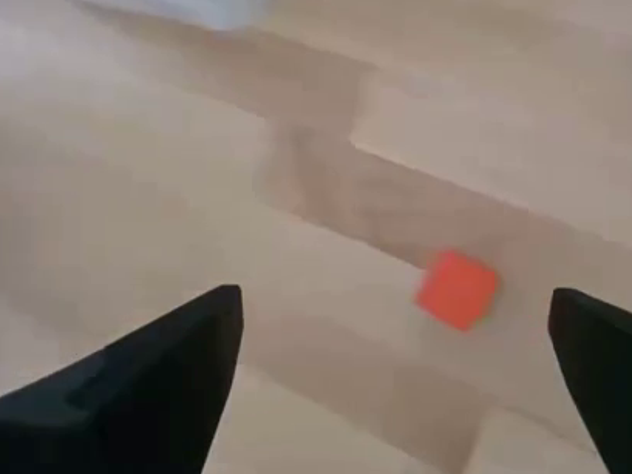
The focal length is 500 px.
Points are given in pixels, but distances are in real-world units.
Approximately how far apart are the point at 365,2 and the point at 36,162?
271 millimetres

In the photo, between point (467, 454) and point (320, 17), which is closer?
point (467, 454)

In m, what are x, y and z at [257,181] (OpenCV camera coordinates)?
(-0.035, -0.034, 0.308)

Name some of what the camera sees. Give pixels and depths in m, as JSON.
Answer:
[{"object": "red block", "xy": [456, 287], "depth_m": 0.254}]

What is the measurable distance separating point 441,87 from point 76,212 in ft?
0.878

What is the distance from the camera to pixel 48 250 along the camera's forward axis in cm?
37.8

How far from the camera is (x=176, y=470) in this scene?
0.262 ft

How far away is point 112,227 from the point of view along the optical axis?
355mm

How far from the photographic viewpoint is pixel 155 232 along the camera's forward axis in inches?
13.34

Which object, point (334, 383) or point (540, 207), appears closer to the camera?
point (540, 207)

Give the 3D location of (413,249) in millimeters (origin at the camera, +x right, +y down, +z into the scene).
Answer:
(53, 6, 266)

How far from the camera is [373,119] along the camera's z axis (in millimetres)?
278

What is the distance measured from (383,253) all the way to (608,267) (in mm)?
111

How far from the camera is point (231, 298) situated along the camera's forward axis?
4.07 inches

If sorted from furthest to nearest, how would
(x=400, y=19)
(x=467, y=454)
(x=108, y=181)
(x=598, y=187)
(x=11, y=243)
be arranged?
(x=11, y=243) → (x=108, y=181) → (x=400, y=19) → (x=467, y=454) → (x=598, y=187)

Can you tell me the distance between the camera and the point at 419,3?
269 millimetres

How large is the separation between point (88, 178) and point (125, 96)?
0.210 feet

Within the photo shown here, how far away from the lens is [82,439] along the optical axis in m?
0.056
